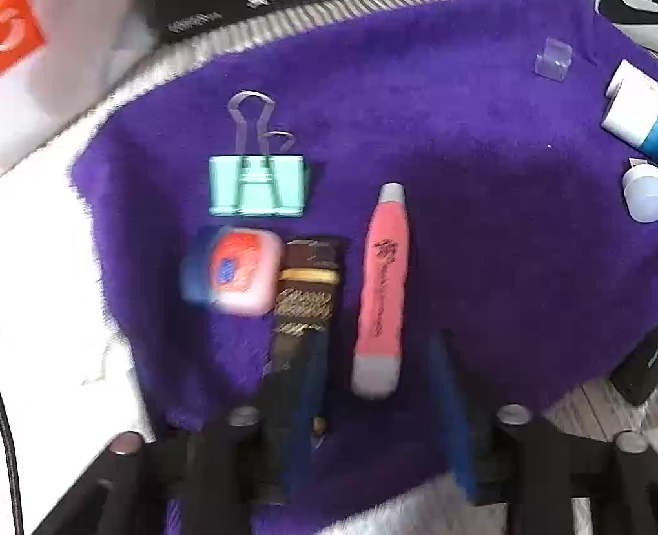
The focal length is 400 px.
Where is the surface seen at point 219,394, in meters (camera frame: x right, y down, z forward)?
(-0.040, 0.046, 0.136)

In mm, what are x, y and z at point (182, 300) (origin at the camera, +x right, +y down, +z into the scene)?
(-61, 14, 155)

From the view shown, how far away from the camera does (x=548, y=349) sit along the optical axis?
5.35 inches

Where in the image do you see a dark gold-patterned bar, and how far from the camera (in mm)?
(307, 289), 148 mm

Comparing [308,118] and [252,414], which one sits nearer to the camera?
[252,414]

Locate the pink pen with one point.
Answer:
(382,292)

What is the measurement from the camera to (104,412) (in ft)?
0.481

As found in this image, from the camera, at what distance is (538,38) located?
216mm

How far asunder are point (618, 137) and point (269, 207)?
0.198 m

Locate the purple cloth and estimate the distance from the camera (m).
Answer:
(449, 127), 0.190 m

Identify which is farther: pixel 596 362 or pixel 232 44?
pixel 232 44

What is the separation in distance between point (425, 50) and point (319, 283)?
163 millimetres

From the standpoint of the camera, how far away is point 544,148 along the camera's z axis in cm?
17.9

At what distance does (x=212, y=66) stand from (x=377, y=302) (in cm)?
14.9

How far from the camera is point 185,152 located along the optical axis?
0.189m

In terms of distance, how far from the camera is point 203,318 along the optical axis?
0.512ft

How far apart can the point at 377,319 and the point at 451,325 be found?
3.1 centimetres

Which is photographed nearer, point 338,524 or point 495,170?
point 338,524

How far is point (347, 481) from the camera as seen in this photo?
0.411 ft

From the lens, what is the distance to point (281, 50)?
18.9 cm
